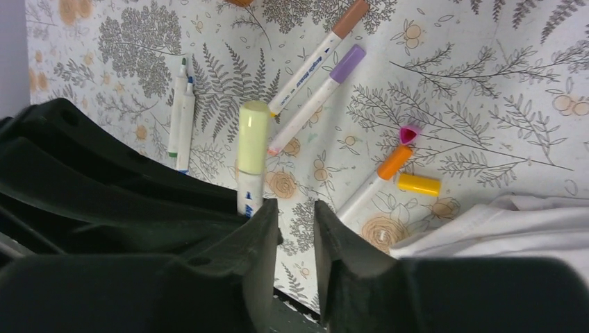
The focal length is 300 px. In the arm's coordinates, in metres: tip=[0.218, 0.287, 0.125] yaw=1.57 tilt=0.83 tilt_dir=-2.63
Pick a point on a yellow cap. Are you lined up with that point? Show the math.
Yellow cap: pixel (418, 184)
Spot straight below the gripper: (365, 166)
Gap right in the image ≈ 0.043 m
Gap up in the image ≈ -0.008 m
Image right, in the arm's axes = (cos(yaw), sin(yaw)) = (cos(1.57), sin(1.57)) = (0.001, 1.000)
Image up, in the arm's axes = (-sin(yaw), cos(yaw)) = (-1.000, 0.001)
Move = gap right × image right + gap up × image up = 0.043 × (0.001, 1.000) + (-0.008) × (-1.000, 0.001) = (0.008, 0.043) m
Goal = tip + move = (0.218, 0.287) + (0.008, 0.043) = (0.226, 0.330) m
Distance to move = √(0.008² + 0.043²) = 0.044 m
Lined up (within 0.02 m)? 0.044 ≥ 0.02, so no
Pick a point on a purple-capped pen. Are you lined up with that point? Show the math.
Purple-capped pen: pixel (356, 53)
Spot straight below the gripper: (365, 166)
Gap right in the image ≈ -0.008 m
Gap up in the image ≈ 0.090 m
Image right, in the arm's axes = (cos(yaw), sin(yaw)) = (cos(1.57), sin(1.57)) = (0.001, 1.000)
Image up, in the arm's axes = (-sin(yaw), cos(yaw)) = (-1.000, 0.001)
Move = gap right × image right + gap up × image up = -0.008 × (0.001, 1.000) + 0.090 × (-1.000, 0.001) = (-0.090, -0.008) m
Goal = tip + move = (0.218, 0.287) + (-0.090, -0.008) = (0.128, 0.279) m
Distance to move = √((-0.090)² + (-0.008)²) = 0.090 m
Lined up (within 0.02 m)? 0.090 ≥ 0.02, so no
